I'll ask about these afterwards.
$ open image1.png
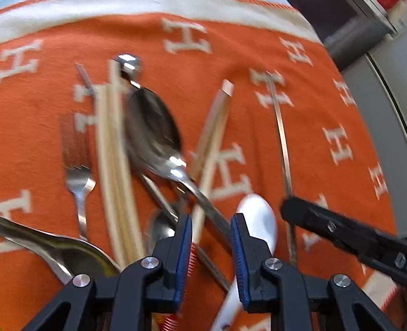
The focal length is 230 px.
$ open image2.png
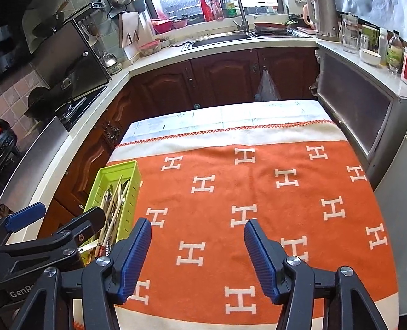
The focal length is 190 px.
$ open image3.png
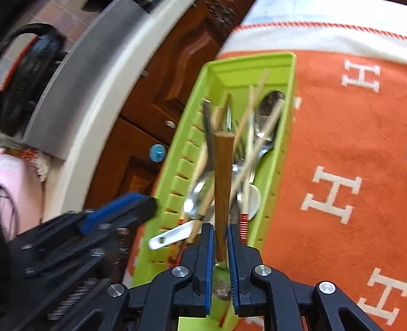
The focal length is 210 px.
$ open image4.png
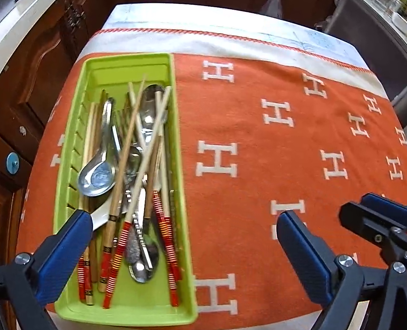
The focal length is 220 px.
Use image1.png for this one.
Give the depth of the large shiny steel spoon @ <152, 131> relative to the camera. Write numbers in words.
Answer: Fourteen centimetres
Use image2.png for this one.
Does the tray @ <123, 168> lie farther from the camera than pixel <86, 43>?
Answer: No
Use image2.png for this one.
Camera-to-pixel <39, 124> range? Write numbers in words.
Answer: Seventy-six centimetres
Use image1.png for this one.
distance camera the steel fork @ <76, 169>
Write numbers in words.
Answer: Fourteen centimetres
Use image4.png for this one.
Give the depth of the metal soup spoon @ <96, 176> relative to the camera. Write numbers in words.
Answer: Twenty centimetres
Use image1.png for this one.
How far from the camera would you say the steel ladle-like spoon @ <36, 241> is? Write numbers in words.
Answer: Twelve centimetres
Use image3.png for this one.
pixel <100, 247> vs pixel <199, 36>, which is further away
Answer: Pixel <199, 36>
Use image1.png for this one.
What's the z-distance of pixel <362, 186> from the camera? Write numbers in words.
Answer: Twenty-five centimetres
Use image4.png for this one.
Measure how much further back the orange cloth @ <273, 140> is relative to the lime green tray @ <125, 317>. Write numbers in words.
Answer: Thirteen centimetres
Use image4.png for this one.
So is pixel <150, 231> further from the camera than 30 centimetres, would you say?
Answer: No
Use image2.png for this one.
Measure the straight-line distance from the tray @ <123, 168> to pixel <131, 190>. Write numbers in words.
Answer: Nine centimetres
